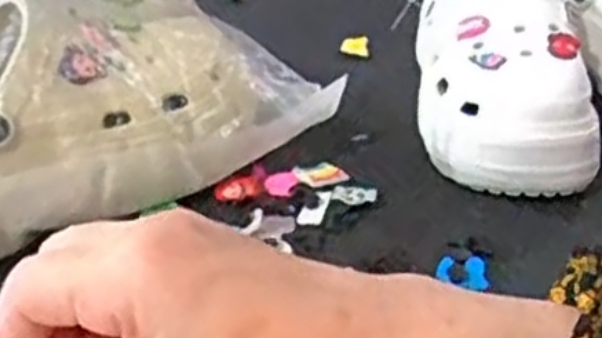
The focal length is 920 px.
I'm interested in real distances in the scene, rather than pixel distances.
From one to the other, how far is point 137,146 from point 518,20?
27.5 cm

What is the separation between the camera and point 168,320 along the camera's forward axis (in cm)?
26.2

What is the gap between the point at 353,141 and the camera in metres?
0.688

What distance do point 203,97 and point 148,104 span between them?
35 mm

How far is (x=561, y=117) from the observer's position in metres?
0.567

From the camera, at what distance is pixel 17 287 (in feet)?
0.926

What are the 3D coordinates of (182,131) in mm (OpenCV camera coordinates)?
(-74, -24, 585)

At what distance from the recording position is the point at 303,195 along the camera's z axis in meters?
0.611

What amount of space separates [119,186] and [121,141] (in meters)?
0.029

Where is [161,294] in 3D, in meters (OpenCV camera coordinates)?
(-0.038, 0.035, 0.263)

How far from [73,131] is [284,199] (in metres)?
0.140

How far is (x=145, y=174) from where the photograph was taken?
22.93 inches

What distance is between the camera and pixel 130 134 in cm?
57.3

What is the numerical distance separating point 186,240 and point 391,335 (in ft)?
0.215

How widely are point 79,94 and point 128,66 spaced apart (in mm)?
38

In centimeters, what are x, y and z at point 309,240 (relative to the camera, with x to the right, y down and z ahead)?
(0.6, 4.5, 58.1)

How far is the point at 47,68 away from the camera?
557mm

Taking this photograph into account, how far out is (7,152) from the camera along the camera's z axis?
1.786 feet
